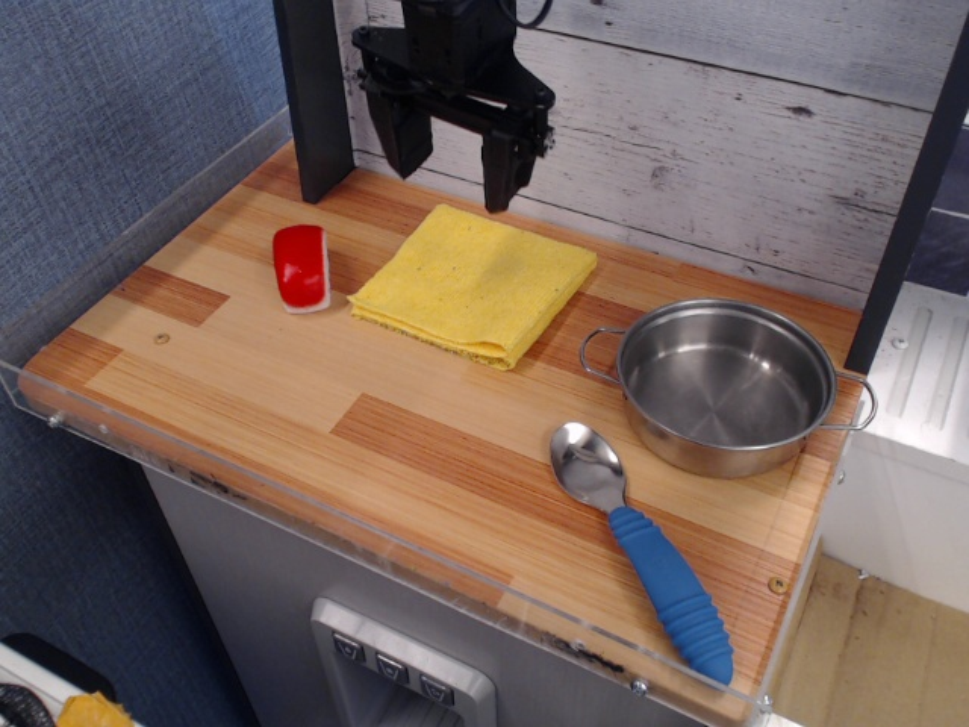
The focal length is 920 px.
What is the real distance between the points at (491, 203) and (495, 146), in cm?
3.8
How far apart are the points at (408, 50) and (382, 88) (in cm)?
3.0
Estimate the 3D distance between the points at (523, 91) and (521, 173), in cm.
5.6
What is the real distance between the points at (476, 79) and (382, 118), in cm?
5.7
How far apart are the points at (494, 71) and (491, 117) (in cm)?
2.0
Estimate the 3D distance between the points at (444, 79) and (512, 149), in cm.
4.1
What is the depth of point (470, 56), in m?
0.383
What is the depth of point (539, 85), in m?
0.386
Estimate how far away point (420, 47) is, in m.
0.384
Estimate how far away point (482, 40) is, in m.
0.385
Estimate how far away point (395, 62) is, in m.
0.401
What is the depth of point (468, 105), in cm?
40.9
